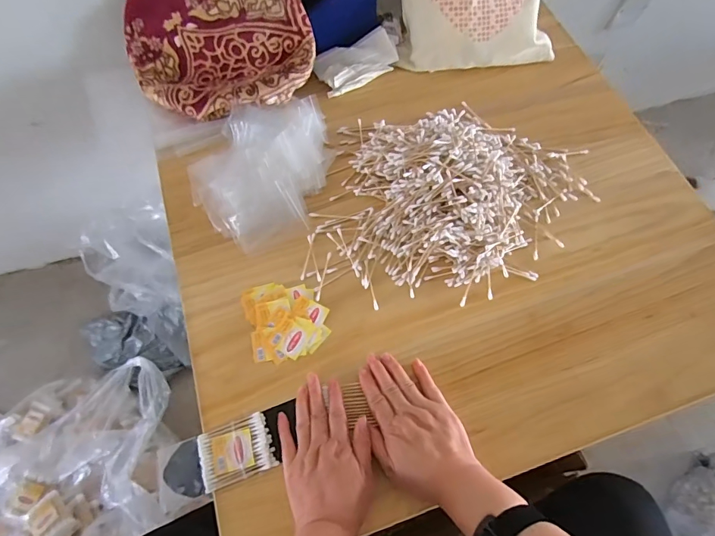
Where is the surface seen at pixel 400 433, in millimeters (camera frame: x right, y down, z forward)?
(47, 180, 459)

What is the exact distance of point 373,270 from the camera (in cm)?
57.5

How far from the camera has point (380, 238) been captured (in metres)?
0.59

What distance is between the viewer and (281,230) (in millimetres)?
593

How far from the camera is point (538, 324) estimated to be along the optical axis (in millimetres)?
556

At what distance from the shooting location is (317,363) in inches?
20.46

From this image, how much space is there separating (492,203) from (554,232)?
11.1cm

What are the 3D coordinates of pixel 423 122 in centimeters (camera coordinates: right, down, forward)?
(9.9, -21.9, 63.4)

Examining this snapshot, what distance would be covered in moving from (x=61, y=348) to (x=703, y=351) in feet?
4.26

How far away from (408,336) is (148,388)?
48.5cm

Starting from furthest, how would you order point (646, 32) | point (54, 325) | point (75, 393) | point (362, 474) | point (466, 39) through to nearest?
point (646, 32)
point (54, 325)
point (75, 393)
point (466, 39)
point (362, 474)

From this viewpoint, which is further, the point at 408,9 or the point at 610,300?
the point at 408,9

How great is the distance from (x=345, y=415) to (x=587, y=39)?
1.11 m

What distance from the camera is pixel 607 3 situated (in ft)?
3.21

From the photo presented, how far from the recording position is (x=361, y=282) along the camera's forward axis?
1.865 feet

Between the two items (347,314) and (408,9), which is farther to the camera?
(408,9)

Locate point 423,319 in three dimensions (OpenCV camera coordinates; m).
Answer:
(0.086, 0.067, 0.551)

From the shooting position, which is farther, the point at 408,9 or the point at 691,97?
the point at 691,97

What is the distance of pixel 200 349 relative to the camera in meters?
0.52

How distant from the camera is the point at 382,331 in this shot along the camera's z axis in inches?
21.32

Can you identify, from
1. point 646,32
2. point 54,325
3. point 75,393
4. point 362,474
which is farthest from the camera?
point 646,32

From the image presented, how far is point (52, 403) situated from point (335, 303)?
0.71m

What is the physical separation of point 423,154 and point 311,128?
0.18 metres
